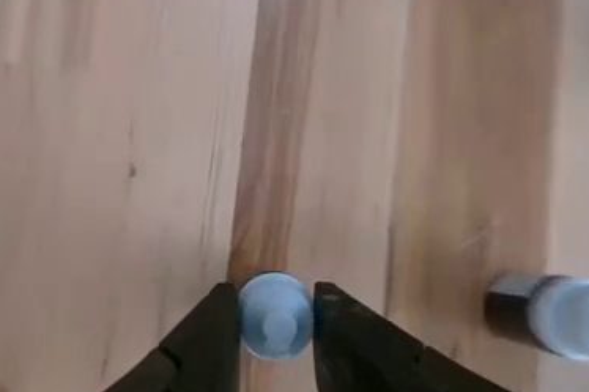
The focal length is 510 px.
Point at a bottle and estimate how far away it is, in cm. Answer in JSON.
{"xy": [580, 318], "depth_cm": 10.3}
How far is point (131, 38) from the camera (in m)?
0.150
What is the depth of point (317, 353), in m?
0.095
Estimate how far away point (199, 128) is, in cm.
14.7
